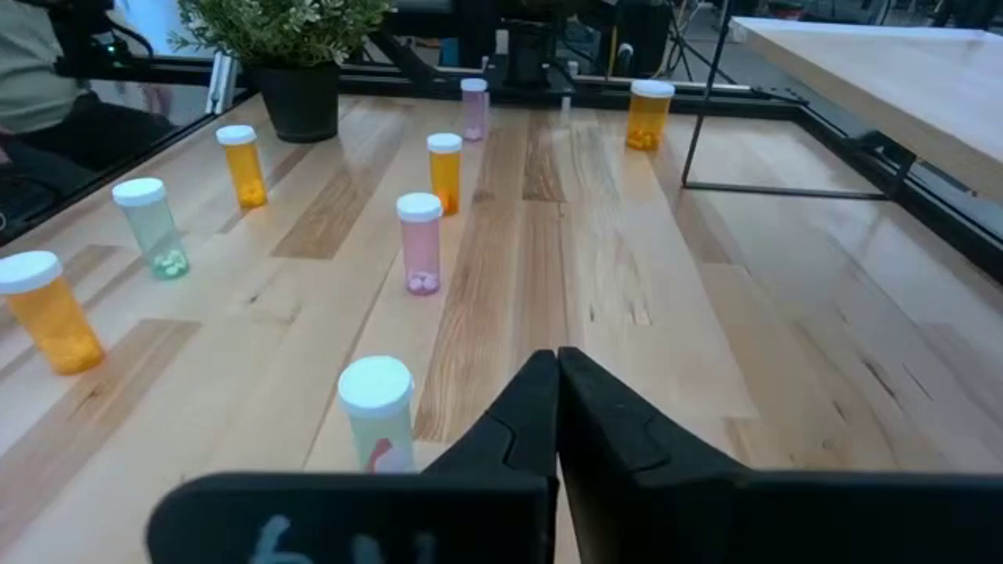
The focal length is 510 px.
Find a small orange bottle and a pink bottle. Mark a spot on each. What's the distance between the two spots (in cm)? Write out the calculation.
Small orange bottle: pixel (43, 304), depth ~ 23.7 cm
Pink bottle: pixel (419, 206), depth ~ 30.1 cm
Gap across the image ~ 17.6 cm
Depth gap = 30.1 - 23.7 = 6.4 cm
Distance = sqrt(gap across the image**2 + depth gap**2) = sqrt(17.6**2 + 6.4**2) = 18.7 cm
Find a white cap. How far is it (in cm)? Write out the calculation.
Location: (373, 383)
Opposite edges: (337, 386), (412, 386)
Span in the image = 412 - 337 = 75 px
Physical span ~ 2.7 cm
Distance = focal length * physical span / span in the image = 510 * 2.7 / 75 = 18.4 cm
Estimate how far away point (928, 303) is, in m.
0.35
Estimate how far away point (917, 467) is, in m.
0.24
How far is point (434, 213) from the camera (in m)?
0.30
